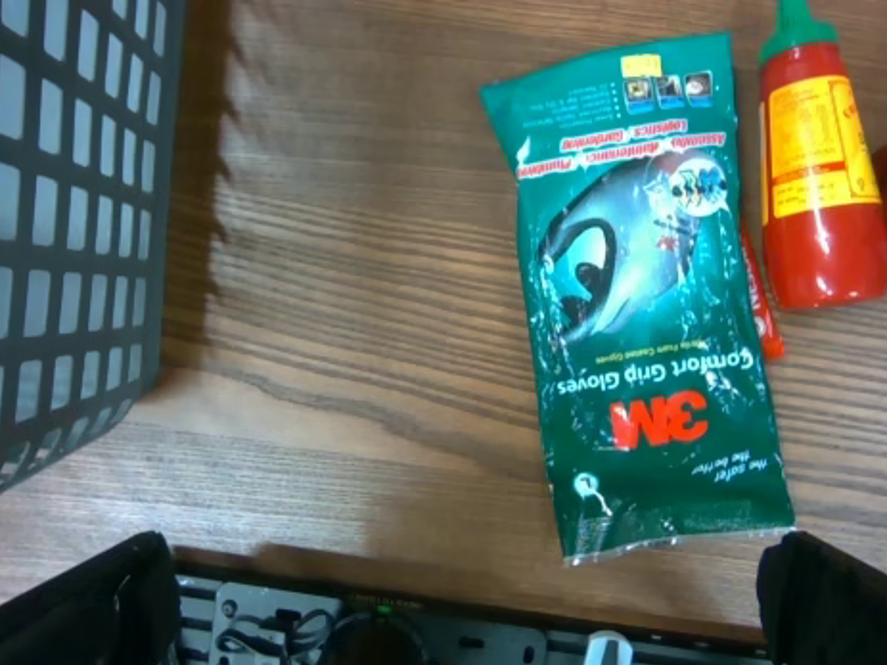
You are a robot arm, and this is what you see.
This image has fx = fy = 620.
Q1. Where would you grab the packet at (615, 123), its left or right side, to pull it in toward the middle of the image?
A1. Left.

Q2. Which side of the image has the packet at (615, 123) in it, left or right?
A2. Right.

